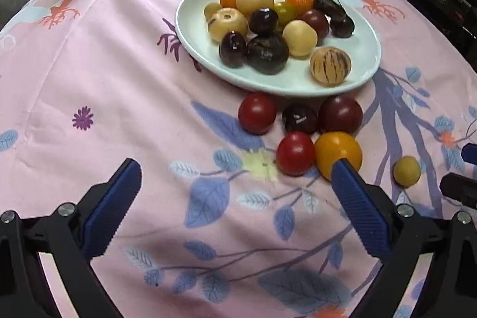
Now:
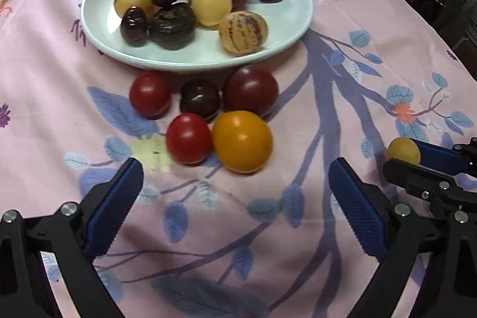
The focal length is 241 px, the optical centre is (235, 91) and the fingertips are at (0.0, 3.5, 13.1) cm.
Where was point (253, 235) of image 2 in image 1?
[344, 233]
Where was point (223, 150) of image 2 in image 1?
[326, 163]
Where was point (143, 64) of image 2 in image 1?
[252, 86]
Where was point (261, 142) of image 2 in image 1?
[356, 157]
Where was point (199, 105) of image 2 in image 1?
[302, 126]
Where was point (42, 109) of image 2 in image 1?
[136, 117]
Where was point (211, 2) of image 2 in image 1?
[302, 35]
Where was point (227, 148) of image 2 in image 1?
[330, 161]
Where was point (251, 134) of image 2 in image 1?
[349, 150]
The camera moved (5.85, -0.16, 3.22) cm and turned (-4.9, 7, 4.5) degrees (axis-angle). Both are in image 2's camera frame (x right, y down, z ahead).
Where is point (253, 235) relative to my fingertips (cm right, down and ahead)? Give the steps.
Same point in image 1: (344, 233)
Lens distortion: too large to triangulate
Estimated depth ≈ 12.7 cm
Right of the camera ≈ 1.1 cm
Down from the camera ≈ 8.7 cm
Offset = (right, down, depth) - fingertips = (1.1, 8.7, 12.7) - (0.0, 3.5, 13.1) = (1.1, 5.2, -0.4) cm
Is that point where the fingertips would close? no
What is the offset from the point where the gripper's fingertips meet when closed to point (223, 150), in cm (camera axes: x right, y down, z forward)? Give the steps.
Same point in image 1: (326, 163)
Lens distortion: too large to triangulate
Estimated depth ≈ 14.1 cm
Right of the camera = (x - centre x) * depth / focal length = (223 - 235) * 14.1 / 241 = -0.7 cm
Down from the camera = (y - centre y) * depth / focal length = (150 - 91) * 14.1 / 241 = 3.5 cm
Offset = (right, down, depth) - fingertips = (-0.7, 3.5, 14.1) - (0.0, 3.5, 13.1) = (-0.7, 0.0, 1.0) cm
Is that point where the fingertips would close? maybe
